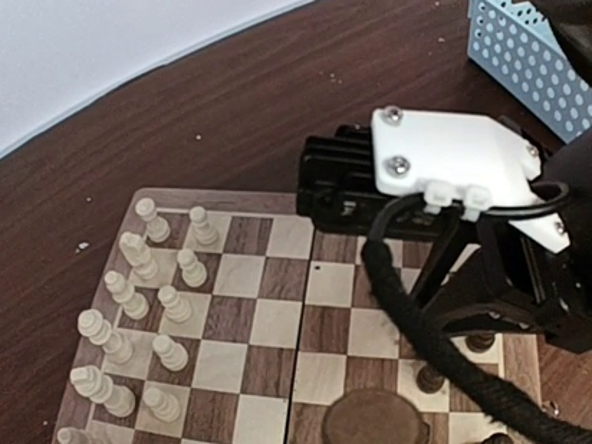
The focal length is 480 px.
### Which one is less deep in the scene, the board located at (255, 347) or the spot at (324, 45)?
the board located at (255, 347)

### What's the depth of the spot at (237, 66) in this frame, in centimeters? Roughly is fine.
48 centimeters

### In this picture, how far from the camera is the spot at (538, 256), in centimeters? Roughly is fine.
15 centimeters

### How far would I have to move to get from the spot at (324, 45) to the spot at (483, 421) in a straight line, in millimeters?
404 millimeters

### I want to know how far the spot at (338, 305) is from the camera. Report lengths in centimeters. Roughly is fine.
29 centimeters

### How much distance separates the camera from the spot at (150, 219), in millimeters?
313 millimeters

